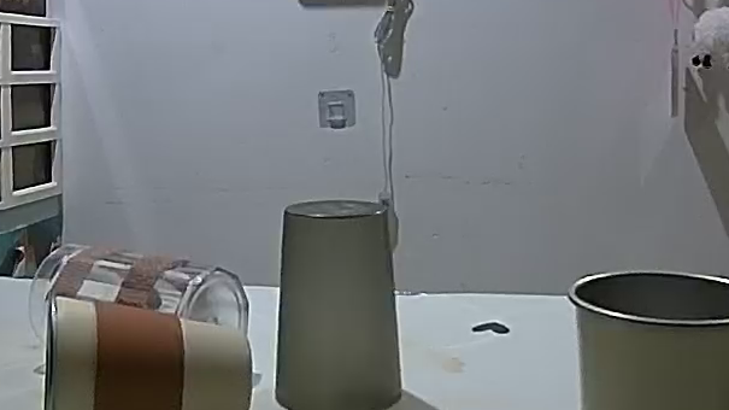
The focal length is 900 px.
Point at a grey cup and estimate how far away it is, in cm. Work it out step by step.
Position in the image: (336, 368)
Endpoints: (278, 313), (394, 305)
Size in the image = √((394 − 278)² + (313 − 305)²) = 116 px
True size ≈ 6.5 cm
Distance = focal length × true size ÷ size in the image = 900 × 6.5 ÷ 116 = 50.4 cm
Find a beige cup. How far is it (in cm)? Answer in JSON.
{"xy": [664, 340], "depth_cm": 30.7}
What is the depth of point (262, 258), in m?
1.397
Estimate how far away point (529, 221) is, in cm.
130.8
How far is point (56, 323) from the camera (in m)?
0.414
